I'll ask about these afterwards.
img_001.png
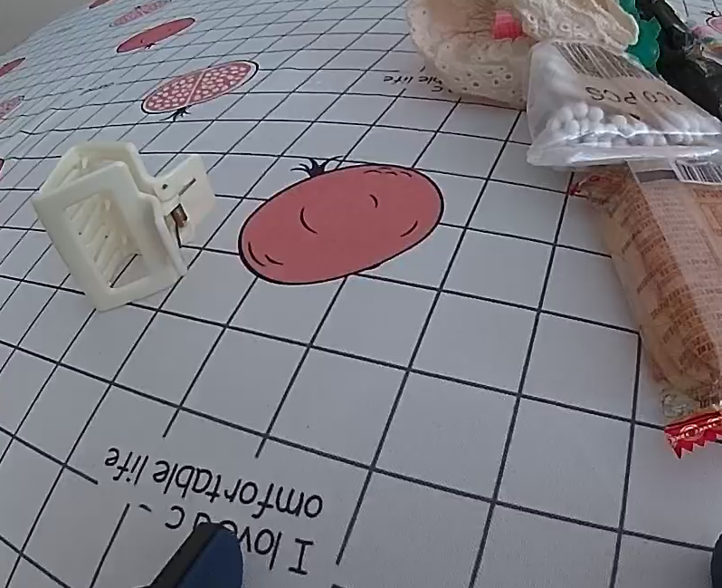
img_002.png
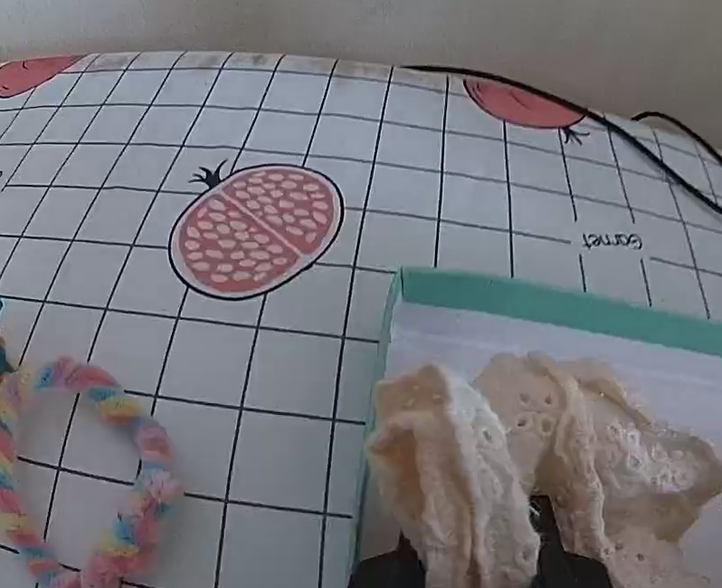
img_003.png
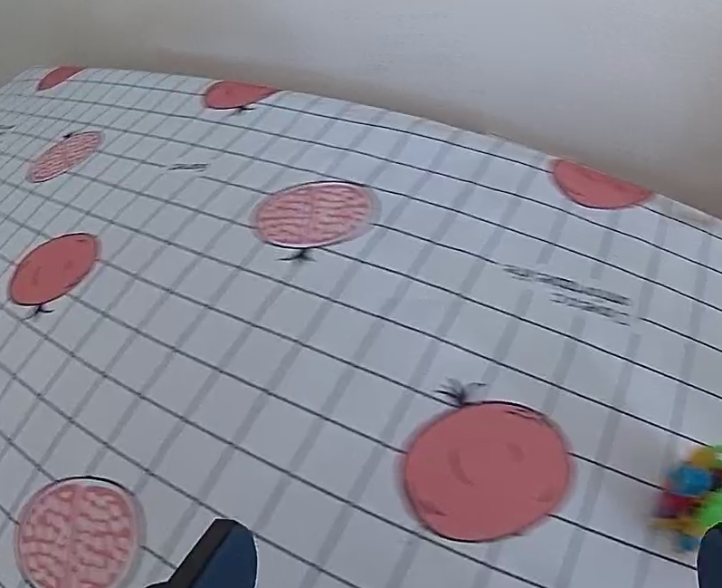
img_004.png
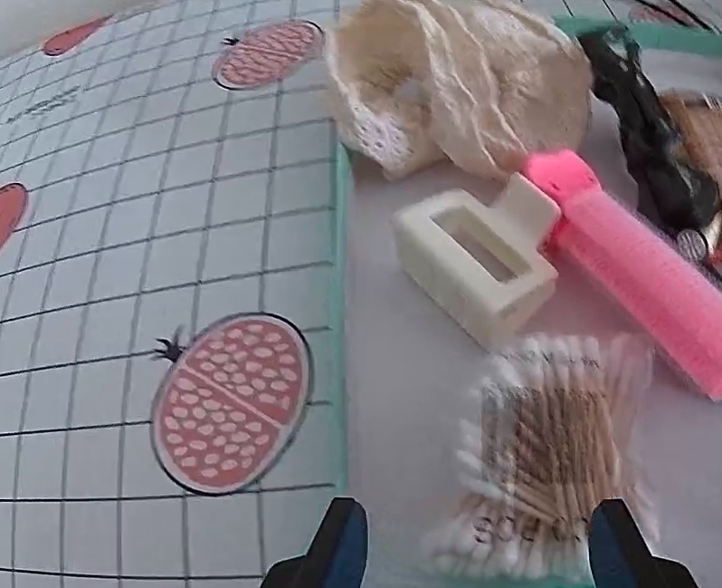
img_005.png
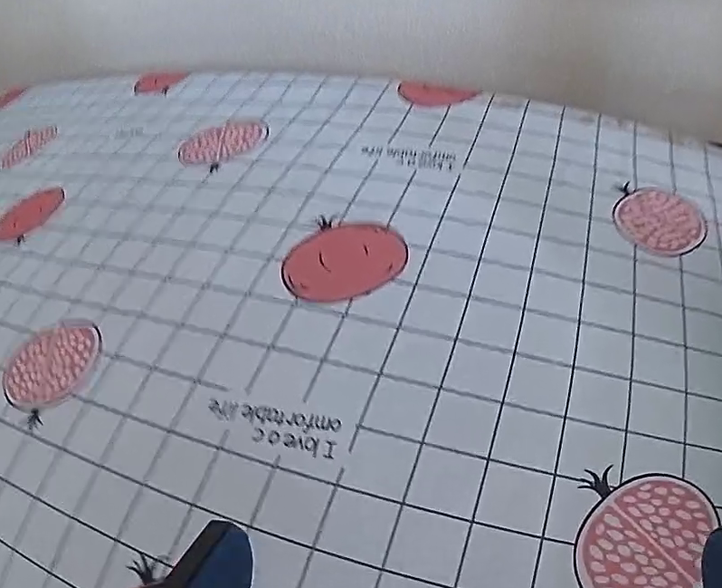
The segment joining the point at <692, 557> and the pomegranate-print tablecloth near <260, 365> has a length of 218 mm.
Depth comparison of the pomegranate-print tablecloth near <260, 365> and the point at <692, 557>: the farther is the pomegranate-print tablecloth near <260, 365>.
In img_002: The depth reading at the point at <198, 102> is 257 mm.
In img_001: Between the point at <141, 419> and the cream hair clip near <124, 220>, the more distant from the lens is the cream hair clip near <124, 220>.
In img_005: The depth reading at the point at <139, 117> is 480 mm.
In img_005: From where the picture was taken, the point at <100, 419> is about 261 mm away.
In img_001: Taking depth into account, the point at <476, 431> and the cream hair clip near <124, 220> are 119 mm apart.
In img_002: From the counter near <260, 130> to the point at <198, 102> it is 41 mm.
